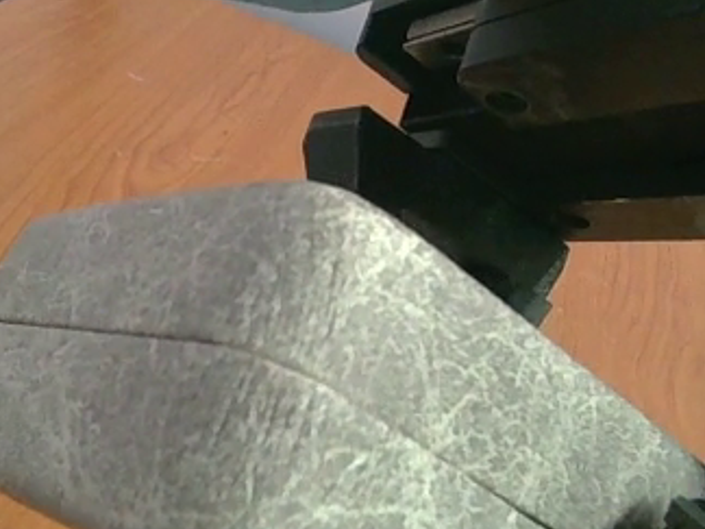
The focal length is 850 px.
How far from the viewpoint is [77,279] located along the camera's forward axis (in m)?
0.084

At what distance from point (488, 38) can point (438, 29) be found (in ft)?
0.081

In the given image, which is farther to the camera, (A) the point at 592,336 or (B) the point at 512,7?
(A) the point at 592,336

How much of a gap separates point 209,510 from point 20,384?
32 mm

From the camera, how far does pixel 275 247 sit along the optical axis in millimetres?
66

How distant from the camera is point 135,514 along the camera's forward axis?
0.063 metres

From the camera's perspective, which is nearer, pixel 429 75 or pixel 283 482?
pixel 283 482

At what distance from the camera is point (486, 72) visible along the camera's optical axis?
0.143 metres

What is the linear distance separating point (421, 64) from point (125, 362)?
0.123 metres

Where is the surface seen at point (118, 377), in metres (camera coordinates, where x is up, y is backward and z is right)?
(-0.010, -0.070, -0.020)

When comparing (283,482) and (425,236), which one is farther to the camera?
(425,236)

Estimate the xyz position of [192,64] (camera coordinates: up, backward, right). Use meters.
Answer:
(0.152, -0.636, -0.122)

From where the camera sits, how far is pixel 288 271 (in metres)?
0.065

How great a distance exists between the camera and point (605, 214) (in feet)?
0.590

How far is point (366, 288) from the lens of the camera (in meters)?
0.066

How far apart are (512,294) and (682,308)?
17.76 inches

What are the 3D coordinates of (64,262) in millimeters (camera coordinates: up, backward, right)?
(0, -89, -31)

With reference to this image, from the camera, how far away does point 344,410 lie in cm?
6.5

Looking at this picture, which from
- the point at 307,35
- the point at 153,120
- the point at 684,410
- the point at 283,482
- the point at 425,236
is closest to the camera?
the point at 283,482

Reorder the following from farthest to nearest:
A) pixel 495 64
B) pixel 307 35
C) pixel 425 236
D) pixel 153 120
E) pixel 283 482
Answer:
pixel 307 35
pixel 153 120
pixel 425 236
pixel 495 64
pixel 283 482

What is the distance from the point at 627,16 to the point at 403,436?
0.261 ft

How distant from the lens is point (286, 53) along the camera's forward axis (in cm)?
71.4
